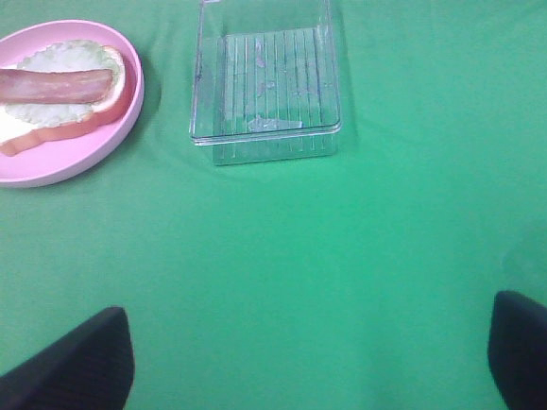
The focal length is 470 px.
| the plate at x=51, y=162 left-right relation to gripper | left |
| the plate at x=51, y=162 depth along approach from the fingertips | 347 mm |
